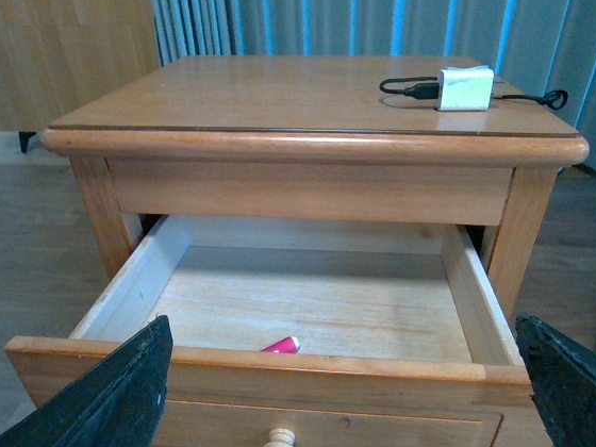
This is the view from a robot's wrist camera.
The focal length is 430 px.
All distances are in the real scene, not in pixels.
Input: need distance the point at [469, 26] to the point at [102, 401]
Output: ~147.4 cm
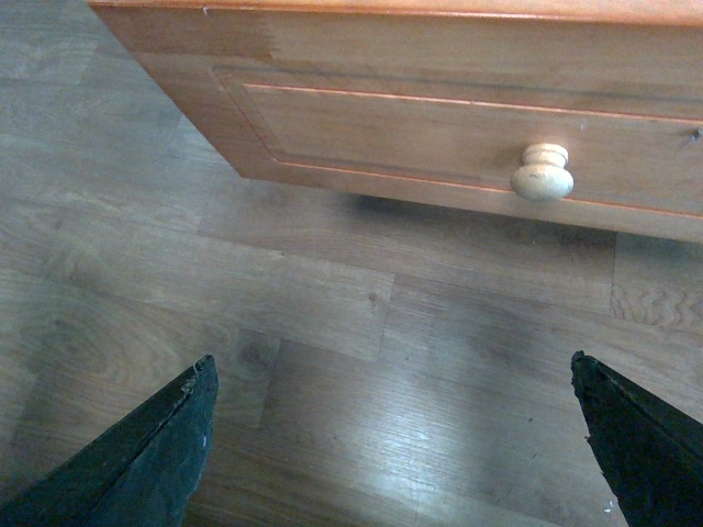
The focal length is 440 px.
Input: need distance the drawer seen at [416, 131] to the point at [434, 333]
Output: ~34.2 cm
